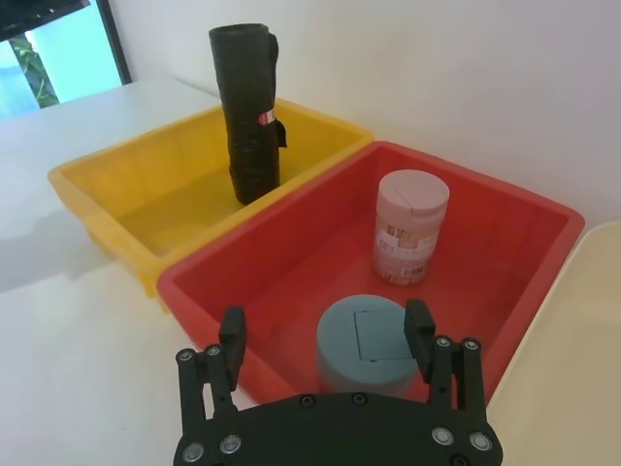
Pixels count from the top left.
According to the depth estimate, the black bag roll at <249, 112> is 324 millimetres from the camera.
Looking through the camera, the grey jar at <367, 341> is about 175 millimetres away.
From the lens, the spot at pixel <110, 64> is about 858 millimetres away.
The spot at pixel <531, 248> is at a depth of 291 millimetres.
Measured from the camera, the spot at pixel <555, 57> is 283 millimetres away.
